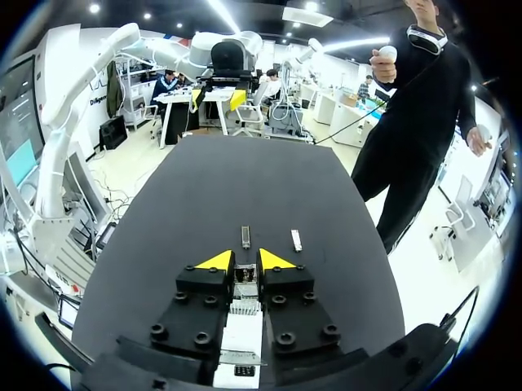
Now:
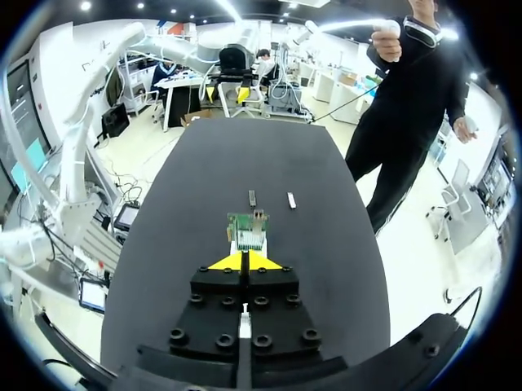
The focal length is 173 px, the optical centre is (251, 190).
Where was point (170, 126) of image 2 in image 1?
[167, 143]
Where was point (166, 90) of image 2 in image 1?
[165, 105]
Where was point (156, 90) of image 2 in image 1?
[155, 105]
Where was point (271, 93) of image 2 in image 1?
[271, 113]
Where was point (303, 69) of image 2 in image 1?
[304, 91]
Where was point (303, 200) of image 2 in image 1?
[311, 239]
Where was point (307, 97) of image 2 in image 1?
[308, 119]
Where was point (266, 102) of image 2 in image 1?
[266, 123]
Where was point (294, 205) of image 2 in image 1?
[299, 246]
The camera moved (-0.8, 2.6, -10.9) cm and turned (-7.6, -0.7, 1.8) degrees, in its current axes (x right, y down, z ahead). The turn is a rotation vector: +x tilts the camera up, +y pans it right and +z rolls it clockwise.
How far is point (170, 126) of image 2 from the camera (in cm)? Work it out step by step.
Same point in image 1: (167, 143)
Lens distortion: too large to triangulate
Depth by eye ≈ 230.5 cm
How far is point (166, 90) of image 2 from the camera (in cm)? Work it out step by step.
Same point in image 1: (165, 105)
Lens distortion: too large to triangulate
Depth by eye ≈ 194.4 cm
